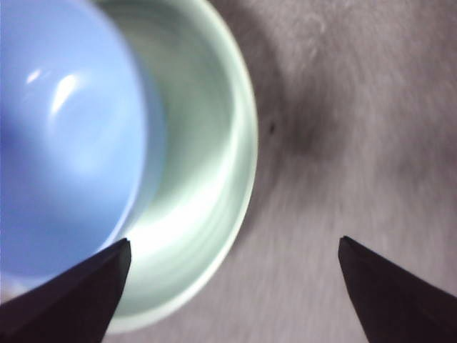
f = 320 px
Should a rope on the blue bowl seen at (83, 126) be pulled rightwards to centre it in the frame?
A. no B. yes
B.
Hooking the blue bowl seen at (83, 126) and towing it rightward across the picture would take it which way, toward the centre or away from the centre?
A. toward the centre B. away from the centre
A.
